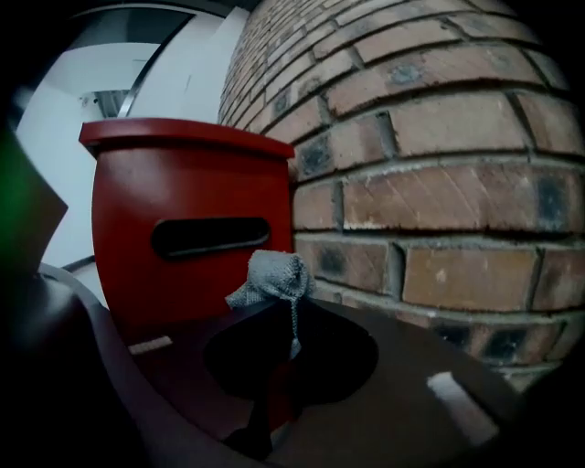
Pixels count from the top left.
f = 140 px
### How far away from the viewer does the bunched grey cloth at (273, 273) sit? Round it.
around 4 inches

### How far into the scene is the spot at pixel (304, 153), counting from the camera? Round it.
around 6 inches

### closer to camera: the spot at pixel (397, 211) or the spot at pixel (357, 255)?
the spot at pixel (397, 211)

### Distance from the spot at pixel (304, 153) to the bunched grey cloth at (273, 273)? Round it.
around 6 inches

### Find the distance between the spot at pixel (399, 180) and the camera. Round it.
around 4 inches

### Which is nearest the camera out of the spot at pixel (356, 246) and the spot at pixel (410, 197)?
the spot at pixel (410, 197)

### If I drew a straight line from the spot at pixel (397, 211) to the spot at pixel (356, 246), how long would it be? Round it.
around 2 inches

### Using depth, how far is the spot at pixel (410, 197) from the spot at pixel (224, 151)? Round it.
around 6 inches

